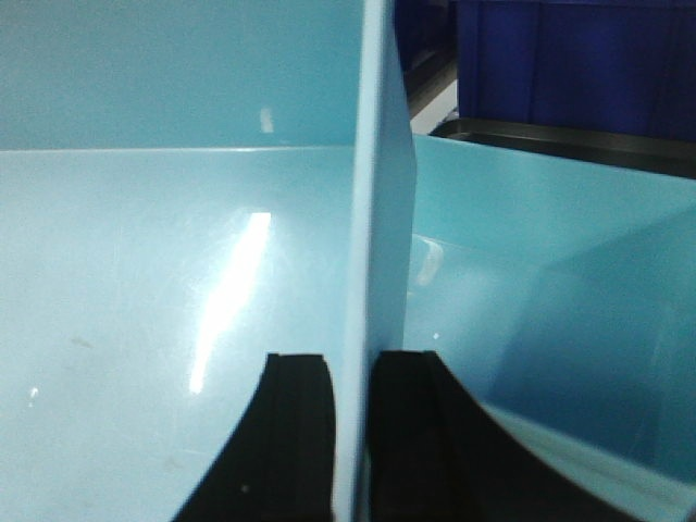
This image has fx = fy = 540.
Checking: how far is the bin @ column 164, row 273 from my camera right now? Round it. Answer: 0.22 m
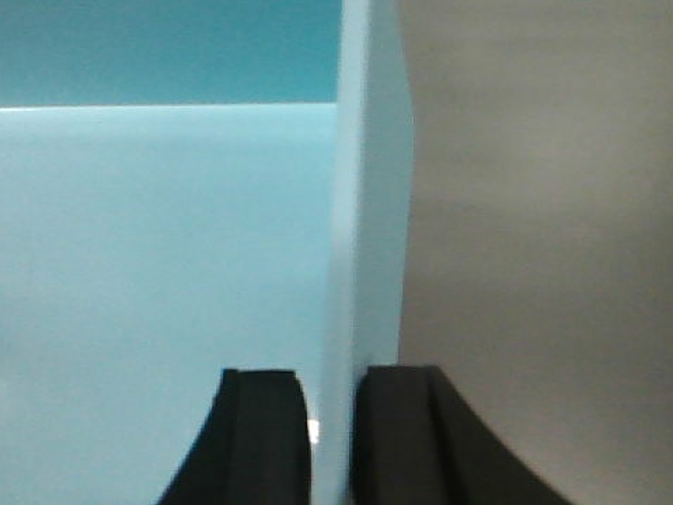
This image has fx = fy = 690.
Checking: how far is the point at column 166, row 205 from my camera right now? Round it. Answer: 0.22 m
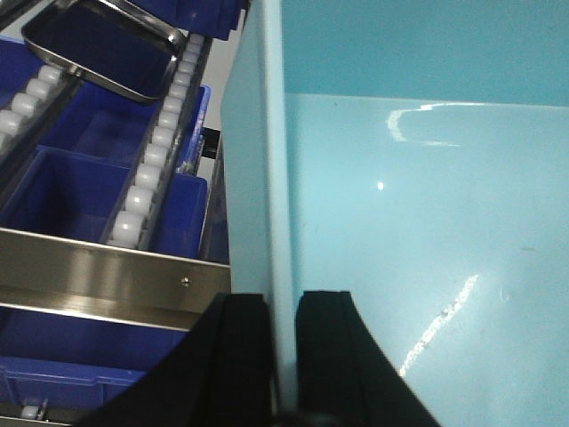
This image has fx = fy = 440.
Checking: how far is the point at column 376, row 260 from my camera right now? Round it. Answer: 0.21 m
